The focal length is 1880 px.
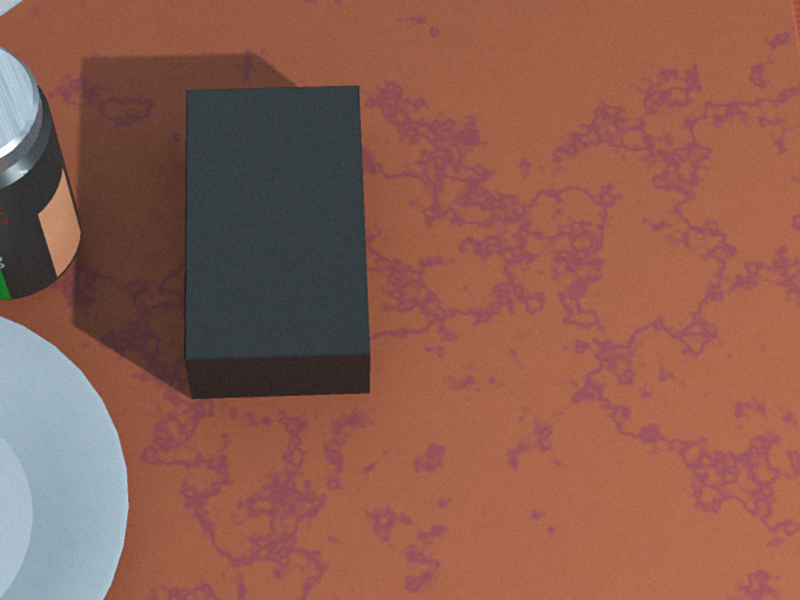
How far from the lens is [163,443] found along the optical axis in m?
0.858

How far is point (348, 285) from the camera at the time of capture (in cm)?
84.6

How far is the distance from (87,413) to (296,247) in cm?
12.0

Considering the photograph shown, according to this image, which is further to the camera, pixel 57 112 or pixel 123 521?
pixel 57 112

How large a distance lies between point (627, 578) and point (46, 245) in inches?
11.87

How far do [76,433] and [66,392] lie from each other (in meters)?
0.020

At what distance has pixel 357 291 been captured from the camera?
845 mm

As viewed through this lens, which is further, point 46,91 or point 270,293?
point 46,91

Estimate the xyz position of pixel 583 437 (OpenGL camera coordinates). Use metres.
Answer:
(0.084, -0.063, -0.864)

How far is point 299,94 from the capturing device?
0.891 m

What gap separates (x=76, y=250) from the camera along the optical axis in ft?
2.929

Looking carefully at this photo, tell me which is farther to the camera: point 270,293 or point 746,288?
point 746,288

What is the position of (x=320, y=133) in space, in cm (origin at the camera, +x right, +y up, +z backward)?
(-3.7, 7.8, -88.2)

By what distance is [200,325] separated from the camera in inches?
32.91

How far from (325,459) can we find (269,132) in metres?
0.155

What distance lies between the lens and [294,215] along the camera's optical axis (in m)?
0.862

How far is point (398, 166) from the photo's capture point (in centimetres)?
92.6

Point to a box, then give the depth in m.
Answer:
[275,243], 0.855 m
